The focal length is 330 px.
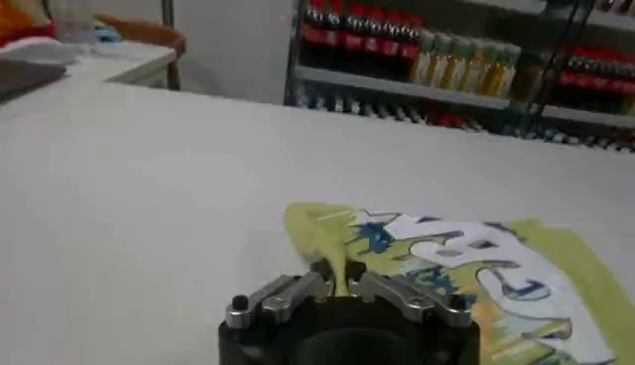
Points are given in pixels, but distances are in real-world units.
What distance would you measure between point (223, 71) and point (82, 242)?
5.652ft

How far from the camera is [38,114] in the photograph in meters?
0.406

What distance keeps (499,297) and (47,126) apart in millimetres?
502

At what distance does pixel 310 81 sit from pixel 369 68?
316mm

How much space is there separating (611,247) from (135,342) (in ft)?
1.461

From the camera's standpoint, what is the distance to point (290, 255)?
258 millimetres

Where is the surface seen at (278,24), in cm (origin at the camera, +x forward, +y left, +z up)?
(166.9, 20.6, 83.1)

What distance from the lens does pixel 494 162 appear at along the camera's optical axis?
51.3 centimetres

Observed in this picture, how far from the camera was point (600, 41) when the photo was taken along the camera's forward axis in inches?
62.61

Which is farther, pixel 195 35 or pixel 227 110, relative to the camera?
pixel 195 35

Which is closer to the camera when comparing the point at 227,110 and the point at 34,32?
the point at 227,110

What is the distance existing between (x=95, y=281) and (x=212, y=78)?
1.778m

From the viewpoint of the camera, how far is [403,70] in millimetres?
1317

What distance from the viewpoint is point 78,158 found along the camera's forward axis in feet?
1.096

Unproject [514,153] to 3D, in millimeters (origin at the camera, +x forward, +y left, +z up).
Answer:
(567, -341, 58)

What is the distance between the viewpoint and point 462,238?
30.9 cm

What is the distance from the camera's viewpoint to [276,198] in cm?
32.7

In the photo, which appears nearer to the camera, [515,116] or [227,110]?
[227,110]

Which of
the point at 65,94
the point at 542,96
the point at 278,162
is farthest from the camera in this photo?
the point at 542,96

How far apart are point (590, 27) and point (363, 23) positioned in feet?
3.857

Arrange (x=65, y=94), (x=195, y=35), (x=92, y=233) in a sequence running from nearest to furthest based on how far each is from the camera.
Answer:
(x=92, y=233) → (x=65, y=94) → (x=195, y=35)

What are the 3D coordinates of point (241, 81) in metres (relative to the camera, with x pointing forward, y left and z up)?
(1.810, 0.426, 0.580)

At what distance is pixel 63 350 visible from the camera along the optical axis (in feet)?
0.556
